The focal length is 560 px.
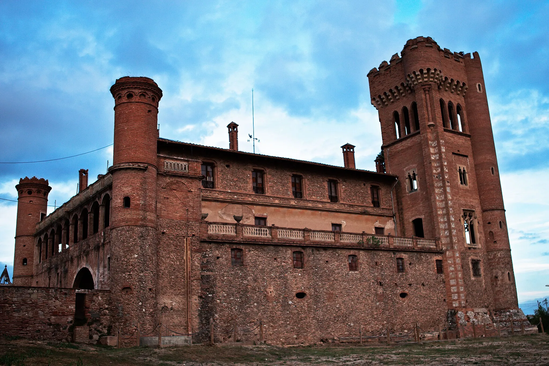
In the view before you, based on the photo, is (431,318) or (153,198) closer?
(153,198)

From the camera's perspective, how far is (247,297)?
1131 inches

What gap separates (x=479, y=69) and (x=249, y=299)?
27025 millimetres

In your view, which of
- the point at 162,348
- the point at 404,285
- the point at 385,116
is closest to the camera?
the point at 162,348

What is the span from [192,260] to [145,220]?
3.11 m

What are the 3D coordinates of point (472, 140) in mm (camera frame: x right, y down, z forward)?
(14670, -3163, 41406)

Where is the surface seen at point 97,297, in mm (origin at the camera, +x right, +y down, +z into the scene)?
(-7973, 5158, 25203)

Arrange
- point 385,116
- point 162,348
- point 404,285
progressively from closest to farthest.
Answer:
point 162,348, point 404,285, point 385,116

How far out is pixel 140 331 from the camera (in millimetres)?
25188

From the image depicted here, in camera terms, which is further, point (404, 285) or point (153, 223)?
point (404, 285)

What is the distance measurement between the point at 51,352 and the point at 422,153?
28.4 m

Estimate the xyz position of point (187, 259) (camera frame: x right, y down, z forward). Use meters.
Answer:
(-4.32, 3.82, 27.72)

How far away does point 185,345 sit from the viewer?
2439 centimetres

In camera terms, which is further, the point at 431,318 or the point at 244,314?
the point at 431,318

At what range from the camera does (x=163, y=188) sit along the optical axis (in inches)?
1127

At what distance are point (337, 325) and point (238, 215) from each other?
336 inches

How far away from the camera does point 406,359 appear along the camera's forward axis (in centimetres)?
2119

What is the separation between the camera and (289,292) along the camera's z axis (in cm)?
3022

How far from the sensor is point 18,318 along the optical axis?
22.9 m

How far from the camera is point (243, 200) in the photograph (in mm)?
33406

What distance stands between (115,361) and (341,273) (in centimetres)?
1670

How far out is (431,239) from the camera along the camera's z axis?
1469 inches

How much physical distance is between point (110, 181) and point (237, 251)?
750cm
